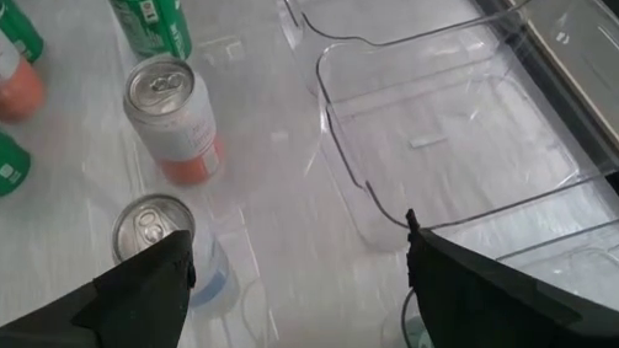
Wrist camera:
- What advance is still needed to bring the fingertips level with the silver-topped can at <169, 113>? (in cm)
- 19cm.
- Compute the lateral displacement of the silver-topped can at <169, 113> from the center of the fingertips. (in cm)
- 8cm left.
